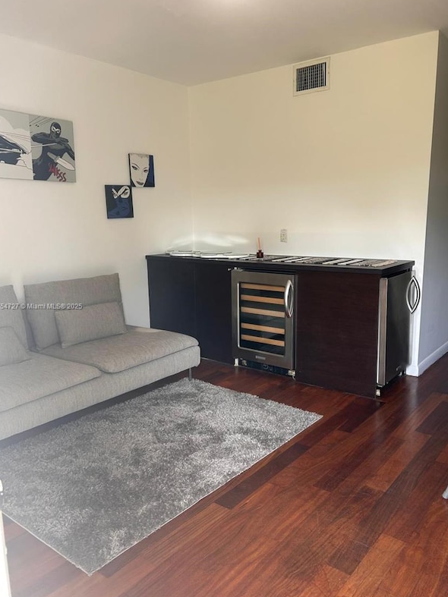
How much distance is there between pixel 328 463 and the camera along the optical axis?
252cm

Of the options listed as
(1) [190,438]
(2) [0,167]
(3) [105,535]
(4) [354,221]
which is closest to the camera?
(3) [105,535]

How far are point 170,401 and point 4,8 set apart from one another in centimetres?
264

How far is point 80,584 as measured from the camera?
5.67ft

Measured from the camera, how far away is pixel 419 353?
3.80 meters

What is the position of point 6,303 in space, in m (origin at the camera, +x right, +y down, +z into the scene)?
(-1.43, 0.03, 3.21)

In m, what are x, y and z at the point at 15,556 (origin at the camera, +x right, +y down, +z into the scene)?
(-0.81, 1.00, 1.88)

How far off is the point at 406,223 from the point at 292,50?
156 centimetres

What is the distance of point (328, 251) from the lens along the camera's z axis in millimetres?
4105

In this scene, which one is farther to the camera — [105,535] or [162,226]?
[162,226]

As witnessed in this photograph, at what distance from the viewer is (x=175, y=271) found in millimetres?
4374

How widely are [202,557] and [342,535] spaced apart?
57 cm

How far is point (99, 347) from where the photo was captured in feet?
11.0

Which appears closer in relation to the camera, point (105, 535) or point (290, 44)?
point (105, 535)

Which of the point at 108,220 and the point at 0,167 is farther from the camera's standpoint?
the point at 108,220

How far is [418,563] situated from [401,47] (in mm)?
3323

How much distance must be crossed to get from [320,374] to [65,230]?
7.36ft

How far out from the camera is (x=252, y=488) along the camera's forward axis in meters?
2.31

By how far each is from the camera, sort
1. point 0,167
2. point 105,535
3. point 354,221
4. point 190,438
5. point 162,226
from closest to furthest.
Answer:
point 105,535
point 190,438
point 0,167
point 354,221
point 162,226

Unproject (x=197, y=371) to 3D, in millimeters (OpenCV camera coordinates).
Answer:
(-220, 614, 4100)

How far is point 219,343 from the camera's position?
4.24 meters

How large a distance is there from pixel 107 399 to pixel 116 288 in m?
1.12

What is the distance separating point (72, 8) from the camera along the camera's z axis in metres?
2.91
